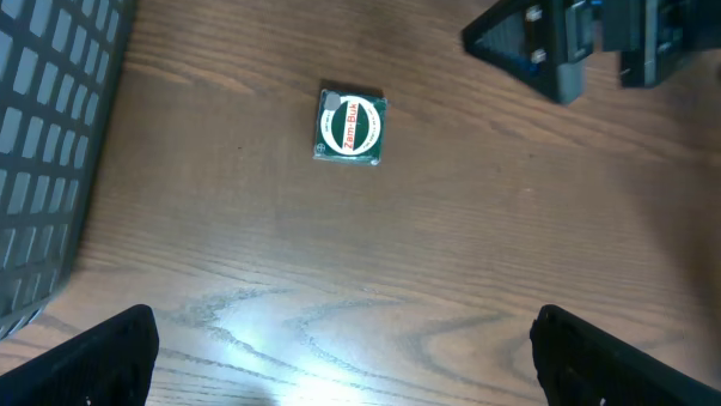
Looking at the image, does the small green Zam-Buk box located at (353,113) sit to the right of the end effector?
Yes.

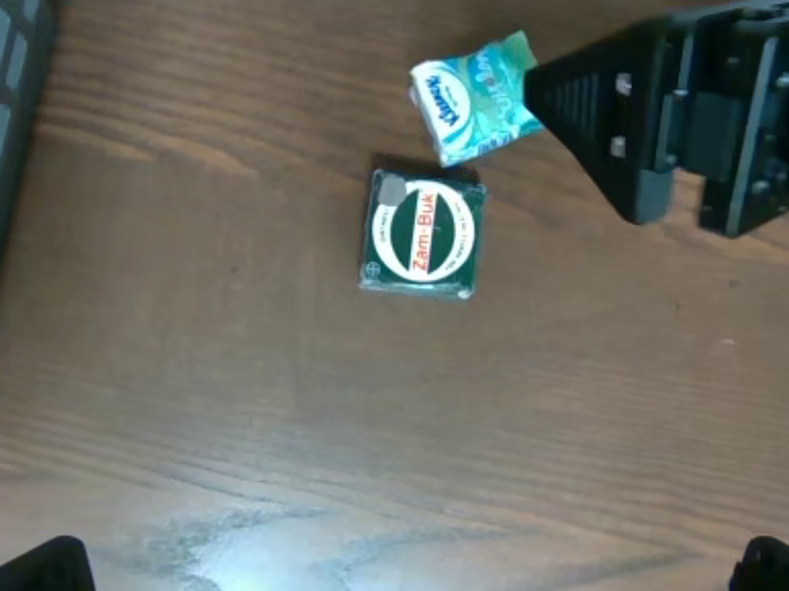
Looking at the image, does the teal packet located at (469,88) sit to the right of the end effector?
Yes.

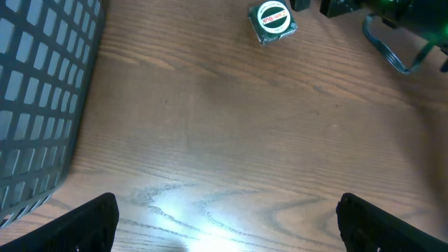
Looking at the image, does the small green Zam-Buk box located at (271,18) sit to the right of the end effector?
Yes.

